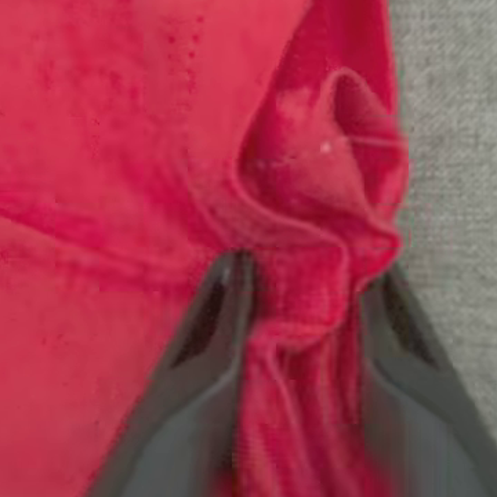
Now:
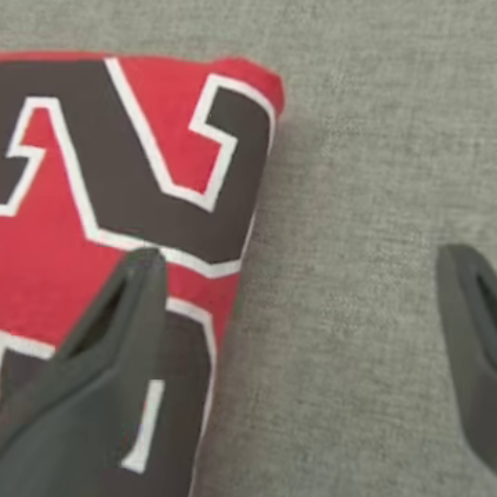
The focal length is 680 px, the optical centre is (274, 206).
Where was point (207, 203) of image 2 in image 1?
moved
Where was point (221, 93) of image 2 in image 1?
moved
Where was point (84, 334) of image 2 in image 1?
on the gripper
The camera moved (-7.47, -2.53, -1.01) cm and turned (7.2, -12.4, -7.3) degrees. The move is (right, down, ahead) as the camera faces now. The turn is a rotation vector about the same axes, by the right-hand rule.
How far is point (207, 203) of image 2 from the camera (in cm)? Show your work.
Same point in image 1: it moved, so can't triangulate
Depth: about 13.2 cm
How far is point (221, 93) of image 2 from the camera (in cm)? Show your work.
Same point in image 1: it moved, so can't triangulate
Depth: about 14.0 cm
